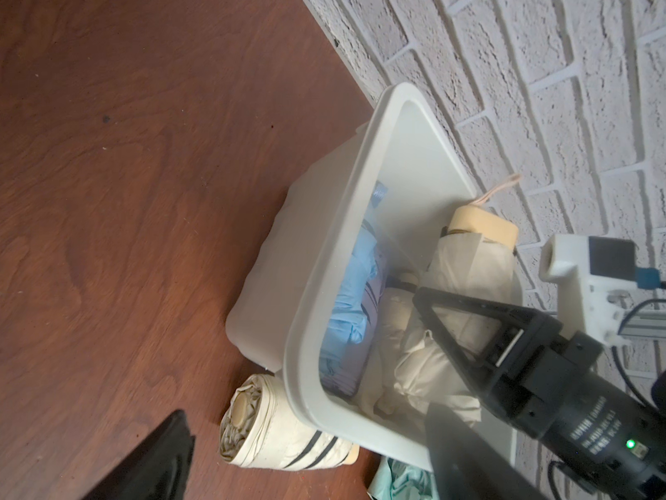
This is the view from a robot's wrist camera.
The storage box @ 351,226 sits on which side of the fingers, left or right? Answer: Right
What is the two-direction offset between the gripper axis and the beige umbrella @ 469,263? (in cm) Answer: Right: 13.4 centimeters, down: 2.4 centimeters
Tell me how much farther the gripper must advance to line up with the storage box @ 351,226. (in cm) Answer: Roughly 7.3 centimeters
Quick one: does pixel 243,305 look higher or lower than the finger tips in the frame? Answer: Higher
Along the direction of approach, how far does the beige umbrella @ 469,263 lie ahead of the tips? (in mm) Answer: Roughly 149 millimeters
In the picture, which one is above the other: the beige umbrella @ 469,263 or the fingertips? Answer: The beige umbrella @ 469,263
